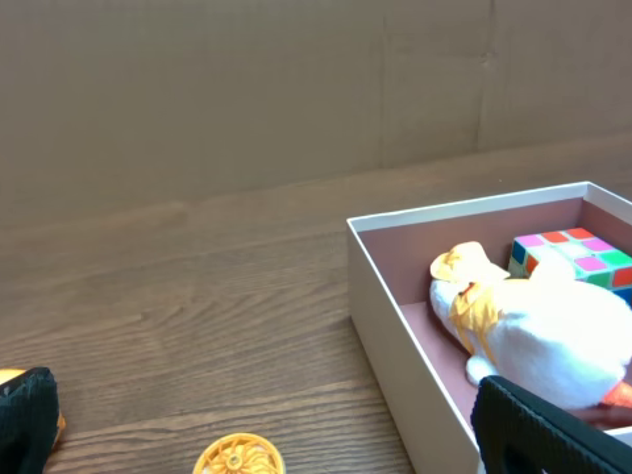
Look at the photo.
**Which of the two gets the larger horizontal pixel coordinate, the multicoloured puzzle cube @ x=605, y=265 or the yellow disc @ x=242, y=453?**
the multicoloured puzzle cube

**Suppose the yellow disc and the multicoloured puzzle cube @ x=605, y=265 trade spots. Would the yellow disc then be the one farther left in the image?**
no

